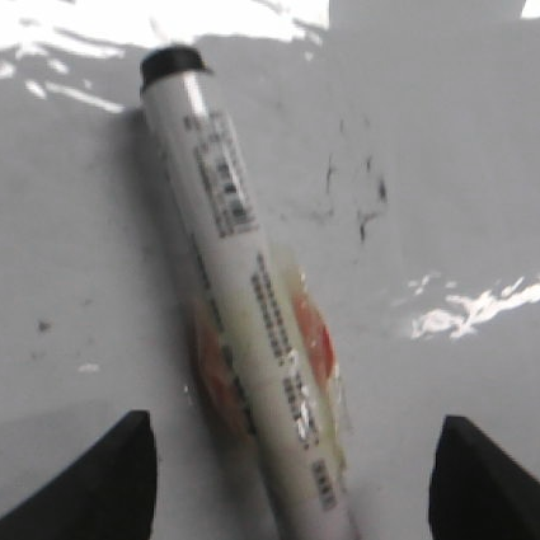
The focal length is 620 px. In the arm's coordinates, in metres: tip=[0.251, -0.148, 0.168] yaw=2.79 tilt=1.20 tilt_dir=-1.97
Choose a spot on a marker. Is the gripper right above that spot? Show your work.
Marker: pixel (254, 336)
Going straight down, the gripper lands at: (287, 492)
Error right in the image ≈ -0.010 m
Error up in the image ≈ 0.021 m
Image right, in the arm's axes = (cos(yaw), sin(yaw)) = (cos(2.79), sin(2.79)) = (-0.939, 0.344)
Image up, in the arm's axes = (-sin(yaw), cos(yaw)) = (-0.344, -0.939)
Move = error right × image right + error up × image up = -0.010 × (-0.939, 0.344) + 0.021 × (-0.344, -0.939) = (0.002, -0.023) m
New position = tip + move = (0.251, -0.148) + (0.002, -0.023) = (0.253, -0.171) m
Length of the move = √(0.002² + (-0.023)²) = 0.023 m
Lined up (within 0.02 m)? 0.023 ≥ 0.02, so no
